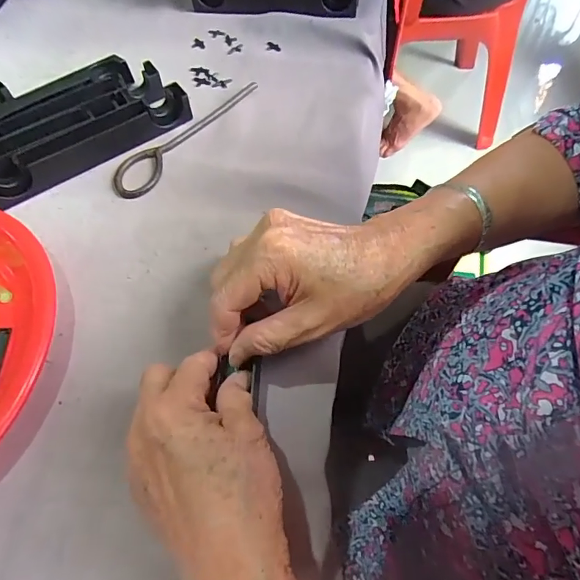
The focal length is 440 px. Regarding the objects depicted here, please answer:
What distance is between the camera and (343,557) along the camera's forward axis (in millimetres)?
335

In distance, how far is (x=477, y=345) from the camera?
12.17 inches

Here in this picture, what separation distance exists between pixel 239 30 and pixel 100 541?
0.519 metres

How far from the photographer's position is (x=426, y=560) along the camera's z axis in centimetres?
30.0

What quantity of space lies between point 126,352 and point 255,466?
0.150 meters

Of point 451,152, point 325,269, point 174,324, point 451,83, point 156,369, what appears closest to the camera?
point 325,269

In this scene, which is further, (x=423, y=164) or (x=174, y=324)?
(x=423, y=164)

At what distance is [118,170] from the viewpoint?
39.3cm

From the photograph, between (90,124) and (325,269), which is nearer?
(325,269)

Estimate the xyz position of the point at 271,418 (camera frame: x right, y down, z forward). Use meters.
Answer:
(-0.012, 0.084, 0.287)

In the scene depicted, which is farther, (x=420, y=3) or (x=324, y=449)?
(x=420, y=3)

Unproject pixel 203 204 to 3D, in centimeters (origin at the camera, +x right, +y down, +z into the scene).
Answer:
(-7.4, -7.4, 37.5)

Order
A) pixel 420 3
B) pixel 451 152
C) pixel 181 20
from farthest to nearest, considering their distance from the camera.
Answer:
pixel 451 152 → pixel 420 3 → pixel 181 20

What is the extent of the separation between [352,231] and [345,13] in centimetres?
39.2

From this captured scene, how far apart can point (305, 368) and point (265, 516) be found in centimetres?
12.1

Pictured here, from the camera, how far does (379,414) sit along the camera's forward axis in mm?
411

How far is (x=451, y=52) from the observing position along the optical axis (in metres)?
1.349

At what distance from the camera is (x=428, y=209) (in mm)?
276

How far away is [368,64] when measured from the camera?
46.3 cm

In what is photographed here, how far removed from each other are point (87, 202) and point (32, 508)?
0.241 metres

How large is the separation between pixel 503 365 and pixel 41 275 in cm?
34.2

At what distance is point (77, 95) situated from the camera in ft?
1.349

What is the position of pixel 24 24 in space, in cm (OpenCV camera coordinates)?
(-33.1, -33.1, 53.6)
